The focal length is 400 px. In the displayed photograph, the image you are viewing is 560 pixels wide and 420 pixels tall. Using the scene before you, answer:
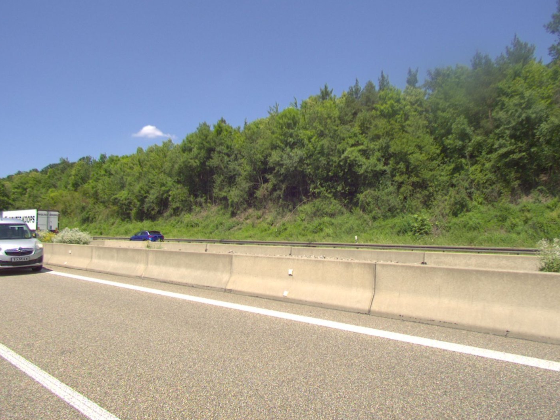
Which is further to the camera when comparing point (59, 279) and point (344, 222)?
point (344, 222)

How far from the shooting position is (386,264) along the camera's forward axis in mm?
7947

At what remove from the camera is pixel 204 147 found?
54.4m

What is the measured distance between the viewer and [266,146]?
161ft

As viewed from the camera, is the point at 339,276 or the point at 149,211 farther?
the point at 149,211

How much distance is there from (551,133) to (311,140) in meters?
23.0

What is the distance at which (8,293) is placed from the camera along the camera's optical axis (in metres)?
8.96

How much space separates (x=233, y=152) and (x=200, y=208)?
408 inches

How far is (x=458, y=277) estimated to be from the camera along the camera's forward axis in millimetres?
5753

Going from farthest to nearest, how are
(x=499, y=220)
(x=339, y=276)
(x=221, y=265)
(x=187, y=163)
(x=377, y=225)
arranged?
(x=187, y=163) > (x=377, y=225) > (x=499, y=220) > (x=221, y=265) > (x=339, y=276)

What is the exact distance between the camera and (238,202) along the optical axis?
166ft

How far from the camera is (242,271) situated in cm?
857

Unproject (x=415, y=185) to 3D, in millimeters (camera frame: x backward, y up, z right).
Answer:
(-35937, 2132, 12095)

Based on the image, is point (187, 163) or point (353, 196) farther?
point (187, 163)

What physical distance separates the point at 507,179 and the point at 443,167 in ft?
18.1

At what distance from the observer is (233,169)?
5121cm

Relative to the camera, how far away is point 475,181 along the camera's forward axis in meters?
32.9

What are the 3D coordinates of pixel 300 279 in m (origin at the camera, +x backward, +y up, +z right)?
(-7.50, -1.28, 0.38)

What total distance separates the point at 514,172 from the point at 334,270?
30740 millimetres

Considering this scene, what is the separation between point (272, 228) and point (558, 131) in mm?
26359

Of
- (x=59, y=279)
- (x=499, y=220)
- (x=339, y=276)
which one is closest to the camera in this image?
(x=339, y=276)

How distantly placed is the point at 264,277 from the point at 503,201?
28.2 m

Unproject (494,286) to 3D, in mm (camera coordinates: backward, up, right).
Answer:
(-5425, -1016, 2897)
